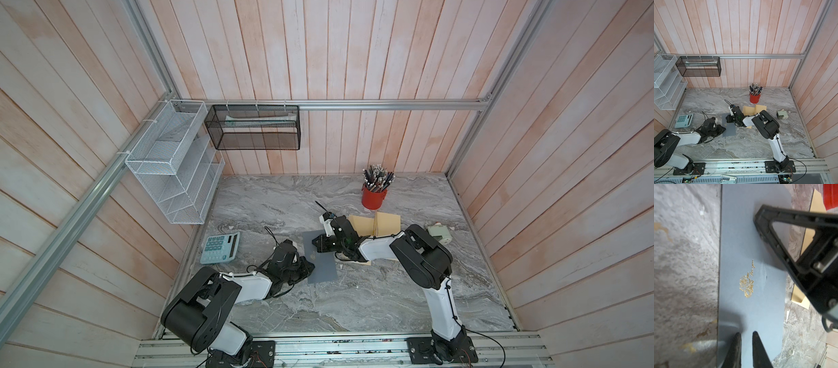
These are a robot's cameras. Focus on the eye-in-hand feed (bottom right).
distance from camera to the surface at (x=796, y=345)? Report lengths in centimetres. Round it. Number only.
21
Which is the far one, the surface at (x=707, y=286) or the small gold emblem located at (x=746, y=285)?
small gold emblem located at (x=746, y=285)
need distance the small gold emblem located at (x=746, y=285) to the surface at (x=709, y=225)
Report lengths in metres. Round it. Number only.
0.06
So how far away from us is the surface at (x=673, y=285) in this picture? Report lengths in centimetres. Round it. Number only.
6
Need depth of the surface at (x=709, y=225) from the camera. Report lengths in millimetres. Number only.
71
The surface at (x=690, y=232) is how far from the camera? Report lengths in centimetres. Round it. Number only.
6
